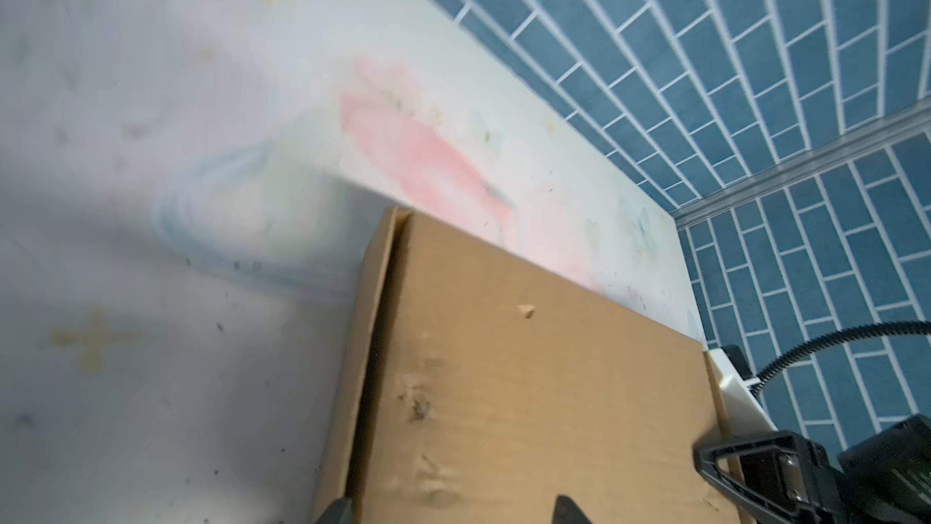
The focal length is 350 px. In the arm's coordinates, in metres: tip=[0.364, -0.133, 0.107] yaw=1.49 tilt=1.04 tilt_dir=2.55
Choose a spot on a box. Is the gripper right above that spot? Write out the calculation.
Box: pixel (515, 394)
Going straight down, the gripper lands at: (369, 503)
Error right in the image ≈ 0.071 m
Error up in the image ≈ 0.041 m
Image right, in the arm's axes = (cos(yaw), sin(yaw)) = (cos(1.49), sin(1.49)) = (0.081, 0.997)
Image up, in the arm's axes = (-sin(yaw), cos(yaw)) = (-0.997, 0.081)
Move = error right × image right + error up × image up = 0.071 × (0.081, 0.997) + 0.041 × (-0.997, 0.081) = (-0.035, 0.074) m
Goal = tip + move = (0.364, -0.133) + (-0.035, 0.074) = (0.329, -0.059) m
Length of the move = √((-0.035)² + 0.074²) = 0.082 m
Lined up (within 0.02 m)? 0.082 ≥ 0.02, so no
